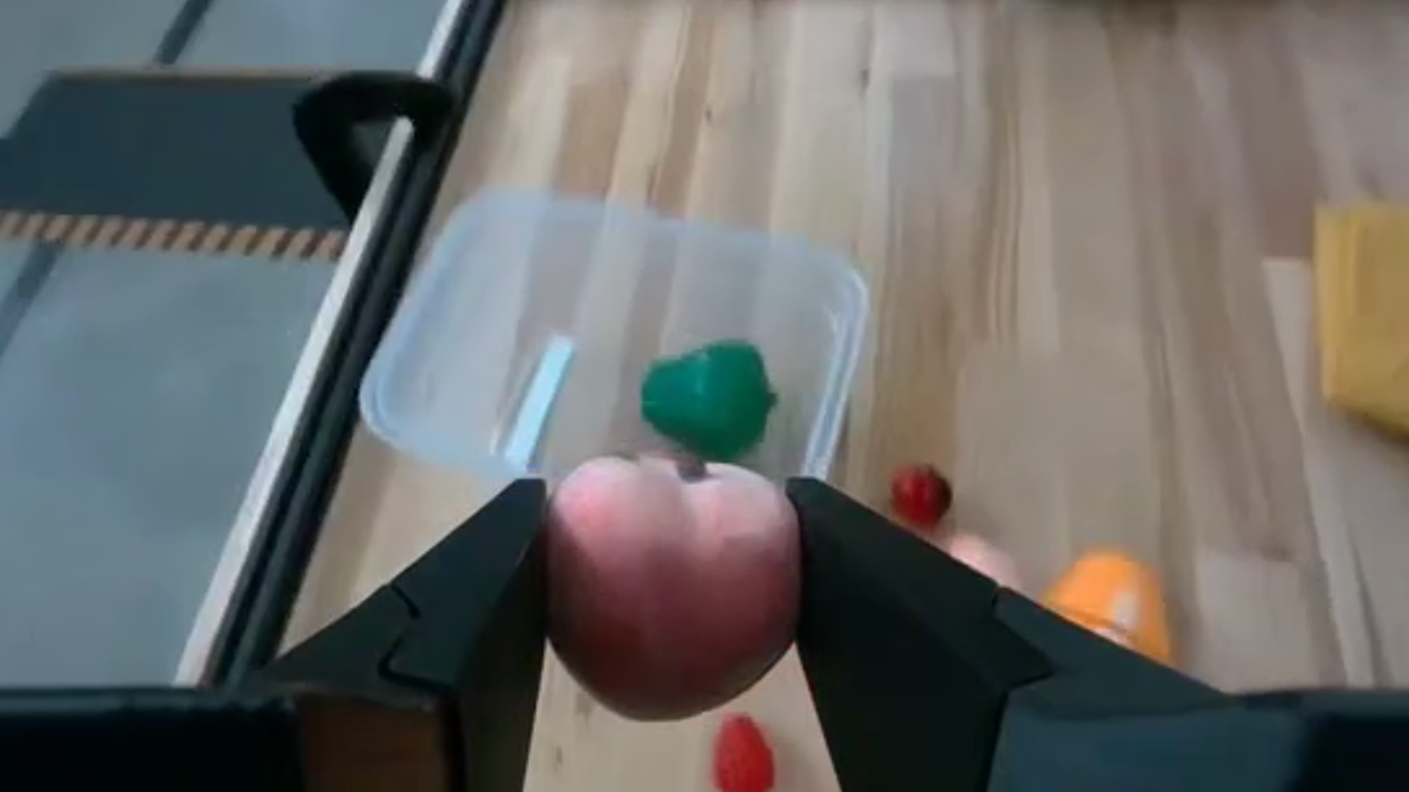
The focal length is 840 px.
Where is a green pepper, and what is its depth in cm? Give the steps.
Location: (705, 394)
Edge pixels: (651, 425), (767, 387)
Apparent size = √((767 - 651)² + (425 - 387)²) = 122 px
Actual size ≈ 5.1 cm
Distance = focal length · actual size / apparent size = 840 · 5.1 / 122 = 35.1 cm
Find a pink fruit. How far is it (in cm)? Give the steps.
Location: (669, 529)
Edge pixels: (673, 459), (673, 718)
Apparent size = 718 - 459 = 259 px
Actual size ≈ 2.9 cm
Distance = focal length · actual size / apparent size = 840 · 2.9 / 259 = 9.4 cm
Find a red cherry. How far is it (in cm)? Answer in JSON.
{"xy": [923, 495], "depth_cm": 33.3}
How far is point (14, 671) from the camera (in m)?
1.31
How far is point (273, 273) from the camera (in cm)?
162.9
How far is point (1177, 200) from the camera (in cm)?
40.0
